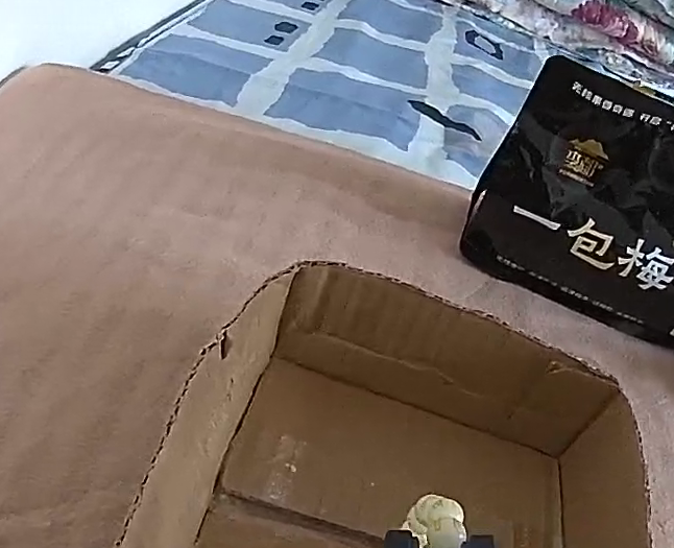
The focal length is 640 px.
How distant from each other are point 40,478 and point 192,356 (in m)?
0.095

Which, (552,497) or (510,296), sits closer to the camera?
(552,497)

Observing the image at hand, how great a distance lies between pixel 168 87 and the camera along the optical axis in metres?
0.524

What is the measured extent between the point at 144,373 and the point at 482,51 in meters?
0.678

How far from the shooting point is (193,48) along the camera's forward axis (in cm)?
60.0

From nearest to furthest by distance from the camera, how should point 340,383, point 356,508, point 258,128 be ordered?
point 356,508
point 340,383
point 258,128

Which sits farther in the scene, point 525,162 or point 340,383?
point 525,162

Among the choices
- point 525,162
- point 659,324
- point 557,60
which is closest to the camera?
point 557,60

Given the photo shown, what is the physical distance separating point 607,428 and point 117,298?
247mm

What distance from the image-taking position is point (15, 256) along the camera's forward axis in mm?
319

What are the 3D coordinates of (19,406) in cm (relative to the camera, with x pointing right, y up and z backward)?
(-14.2, -5.1, -25.5)

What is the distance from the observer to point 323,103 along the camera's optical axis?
556mm

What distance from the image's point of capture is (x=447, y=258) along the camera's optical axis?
1.357 ft

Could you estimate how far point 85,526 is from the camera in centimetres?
22.3

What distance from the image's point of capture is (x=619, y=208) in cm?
36.2

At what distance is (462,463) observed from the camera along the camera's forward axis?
0.937ft

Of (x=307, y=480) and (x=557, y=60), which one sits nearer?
(x=307, y=480)

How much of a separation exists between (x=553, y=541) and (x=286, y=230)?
0.232 m

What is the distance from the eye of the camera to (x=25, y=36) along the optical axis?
16.77 inches

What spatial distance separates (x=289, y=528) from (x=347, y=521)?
0.025 m

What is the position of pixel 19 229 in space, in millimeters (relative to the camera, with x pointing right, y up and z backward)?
(-180, 32, -334)

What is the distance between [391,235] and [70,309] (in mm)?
206

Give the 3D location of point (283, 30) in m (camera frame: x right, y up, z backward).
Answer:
(-0.067, 0.277, -0.696)
